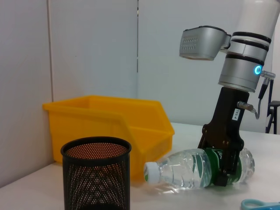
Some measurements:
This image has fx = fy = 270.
Point (263, 10) from the bottle seen at (183, 169), distance (mm)?
I'd say 259 mm.
What distance is point (12, 203) from the camera at (mm)?
I'd say 392 mm.
At what distance from the camera does point (132, 83) appear (mm)?
It's 874 mm away.
i need the depth for point (164, 181)
Report lengths in mm.
415 mm.
Give me the depth of the bottle seen at (183, 169). Report lengths in mm.
418 mm from the camera.
Is the camera more than 740 mm away from point (263, 10)?
no
Report the depth value at point (240, 49). Report lengths in mm.
Close to 390 mm.
